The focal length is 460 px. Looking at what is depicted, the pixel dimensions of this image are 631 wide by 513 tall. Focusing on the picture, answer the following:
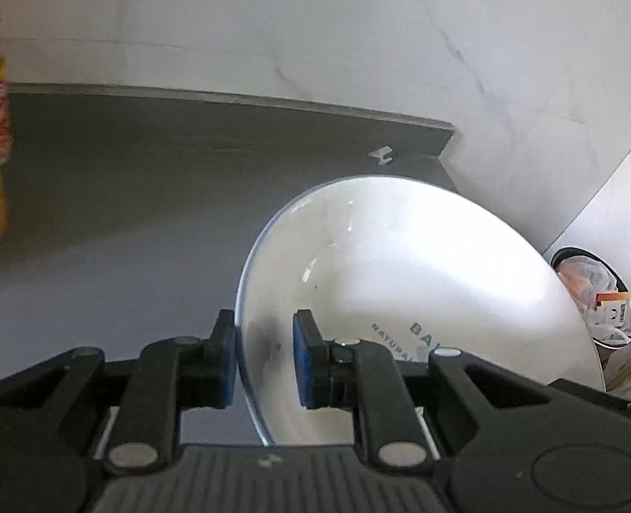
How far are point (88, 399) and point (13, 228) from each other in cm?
29.8

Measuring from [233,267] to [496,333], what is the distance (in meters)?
0.222

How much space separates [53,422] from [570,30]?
24.61 inches

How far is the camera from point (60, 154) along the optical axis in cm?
35.9

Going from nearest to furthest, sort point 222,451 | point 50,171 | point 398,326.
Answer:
point 222,451, point 398,326, point 50,171

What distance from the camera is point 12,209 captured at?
31.1cm

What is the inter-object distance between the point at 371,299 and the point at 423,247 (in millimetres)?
37

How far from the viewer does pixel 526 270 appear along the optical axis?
0.671ft

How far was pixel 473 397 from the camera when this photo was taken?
79mm

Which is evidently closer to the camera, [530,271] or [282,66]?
[530,271]

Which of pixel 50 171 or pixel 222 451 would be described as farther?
pixel 50 171

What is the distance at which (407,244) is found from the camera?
209mm

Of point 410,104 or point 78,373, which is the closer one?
point 78,373

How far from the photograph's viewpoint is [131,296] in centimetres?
31.4

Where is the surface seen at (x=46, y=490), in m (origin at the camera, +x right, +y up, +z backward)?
(-0.035, -0.033, -0.048)

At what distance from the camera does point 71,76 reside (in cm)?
35.0

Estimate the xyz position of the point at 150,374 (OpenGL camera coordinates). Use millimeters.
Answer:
(-32, -24, -84)

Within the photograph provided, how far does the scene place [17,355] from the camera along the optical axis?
254mm

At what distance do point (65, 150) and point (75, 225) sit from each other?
8.7 centimetres

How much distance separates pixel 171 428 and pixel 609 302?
83.6 centimetres

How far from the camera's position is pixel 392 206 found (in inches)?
8.08

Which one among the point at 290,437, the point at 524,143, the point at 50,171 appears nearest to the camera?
the point at 290,437

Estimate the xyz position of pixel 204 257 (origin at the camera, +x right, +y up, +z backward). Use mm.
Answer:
(-88, -2, -357)
